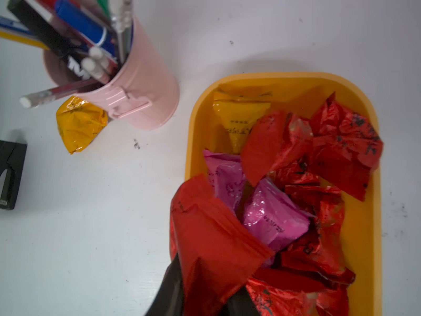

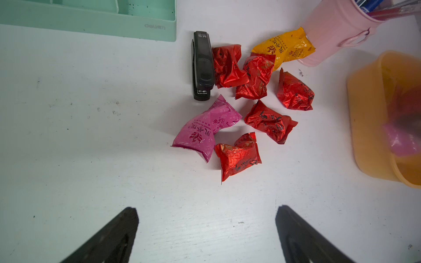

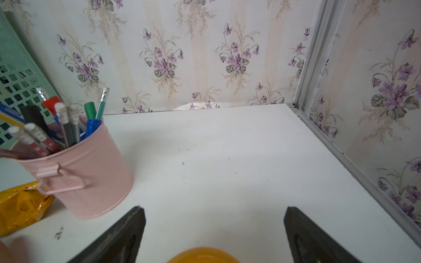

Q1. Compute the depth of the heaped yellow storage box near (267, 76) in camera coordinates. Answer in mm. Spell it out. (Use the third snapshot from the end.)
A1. one hundred seventy-four millimetres

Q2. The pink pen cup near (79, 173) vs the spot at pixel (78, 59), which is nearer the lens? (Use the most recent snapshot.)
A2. the pink pen cup near (79, 173)

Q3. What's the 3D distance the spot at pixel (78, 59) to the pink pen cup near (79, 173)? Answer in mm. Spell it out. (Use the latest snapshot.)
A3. four hundred six millimetres

